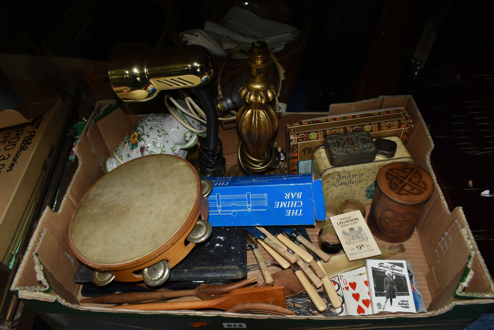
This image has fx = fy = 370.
- the wooden salad server @ [219, 303] longest dimension: 351mm
- physical length of the cardboard box @ [339, 125]: 256mm
- the folded white cloth longest dimension: 276mm
